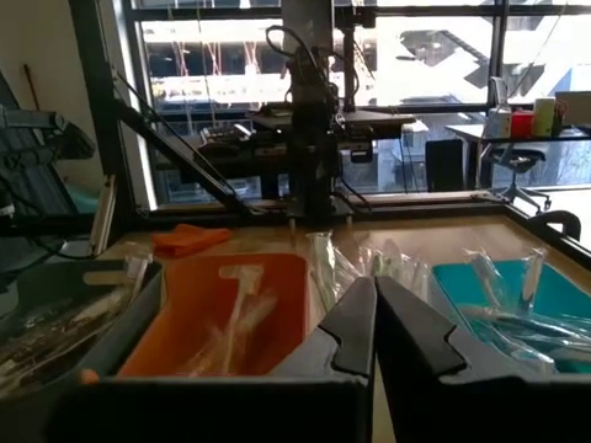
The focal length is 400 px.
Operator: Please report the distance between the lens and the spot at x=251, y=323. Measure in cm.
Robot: 39 cm
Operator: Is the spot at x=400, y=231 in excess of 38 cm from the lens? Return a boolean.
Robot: true
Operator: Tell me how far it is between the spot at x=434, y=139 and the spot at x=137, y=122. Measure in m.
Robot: 3.31 m
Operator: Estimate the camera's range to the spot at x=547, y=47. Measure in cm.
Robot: 348 cm
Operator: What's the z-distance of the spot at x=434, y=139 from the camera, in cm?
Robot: 358 cm
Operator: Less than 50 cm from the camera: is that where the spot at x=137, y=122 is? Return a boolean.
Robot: false
